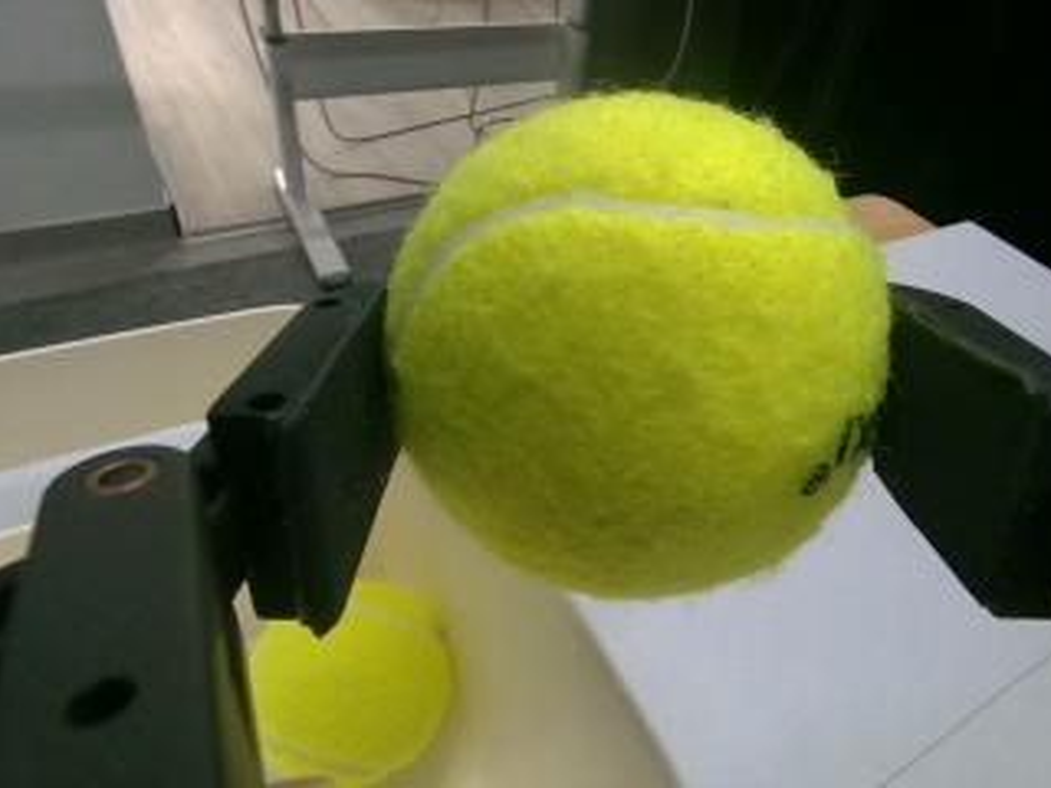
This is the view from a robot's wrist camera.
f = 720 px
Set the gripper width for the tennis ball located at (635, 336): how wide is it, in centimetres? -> 6.7 centimetres
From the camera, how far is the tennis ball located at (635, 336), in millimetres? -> 81 millimetres
